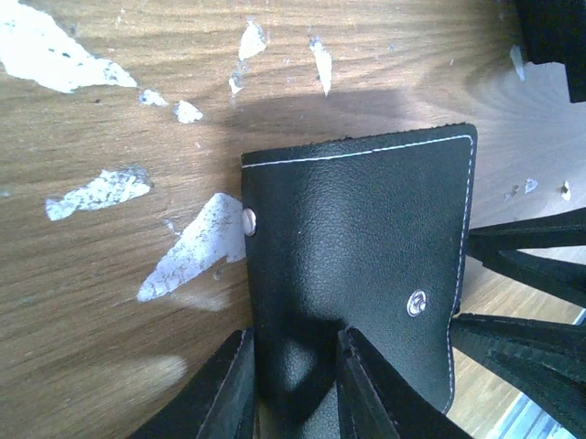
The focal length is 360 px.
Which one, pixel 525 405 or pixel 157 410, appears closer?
pixel 157 410

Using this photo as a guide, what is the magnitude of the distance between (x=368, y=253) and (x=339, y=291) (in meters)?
0.013

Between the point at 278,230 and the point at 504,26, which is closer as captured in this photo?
the point at 278,230

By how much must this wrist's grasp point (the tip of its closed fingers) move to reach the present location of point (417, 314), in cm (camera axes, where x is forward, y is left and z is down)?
(1.8, -3.9, -0.6)

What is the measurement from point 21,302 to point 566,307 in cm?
35.0

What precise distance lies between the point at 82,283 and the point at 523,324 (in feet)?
0.422

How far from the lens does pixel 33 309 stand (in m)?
0.067

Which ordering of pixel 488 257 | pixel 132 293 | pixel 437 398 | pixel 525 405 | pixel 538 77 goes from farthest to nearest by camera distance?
pixel 525 405
pixel 538 77
pixel 488 257
pixel 437 398
pixel 132 293

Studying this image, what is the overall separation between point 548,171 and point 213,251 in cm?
23.1

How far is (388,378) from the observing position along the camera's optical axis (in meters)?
0.066

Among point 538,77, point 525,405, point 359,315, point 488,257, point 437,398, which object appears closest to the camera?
point 359,315

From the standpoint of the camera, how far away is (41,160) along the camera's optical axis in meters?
0.066

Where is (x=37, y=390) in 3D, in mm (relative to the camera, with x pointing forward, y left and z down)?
(69, 49, 33)

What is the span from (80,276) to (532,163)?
0.764ft

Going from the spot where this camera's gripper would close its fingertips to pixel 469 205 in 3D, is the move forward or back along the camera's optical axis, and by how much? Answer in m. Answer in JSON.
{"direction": "forward", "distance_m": 0.022}

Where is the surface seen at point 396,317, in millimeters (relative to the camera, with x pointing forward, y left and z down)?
(107, -31, 28)

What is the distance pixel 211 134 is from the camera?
0.085 metres

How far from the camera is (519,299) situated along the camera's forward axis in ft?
0.718

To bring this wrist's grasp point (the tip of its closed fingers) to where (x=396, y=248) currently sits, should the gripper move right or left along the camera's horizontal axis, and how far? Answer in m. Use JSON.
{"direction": "right", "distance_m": 0.029}

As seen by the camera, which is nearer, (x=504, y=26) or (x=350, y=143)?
(x=350, y=143)

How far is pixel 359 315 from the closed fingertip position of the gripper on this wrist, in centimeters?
2.0

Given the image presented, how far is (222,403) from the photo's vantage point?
0.061 metres

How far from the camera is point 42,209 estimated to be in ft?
0.218

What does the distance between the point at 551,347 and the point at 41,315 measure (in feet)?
0.445

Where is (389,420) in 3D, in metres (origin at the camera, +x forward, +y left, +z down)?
(0.053, -0.015, 0.029)

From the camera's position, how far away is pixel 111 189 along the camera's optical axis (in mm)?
73

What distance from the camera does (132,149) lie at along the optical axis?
0.075 metres
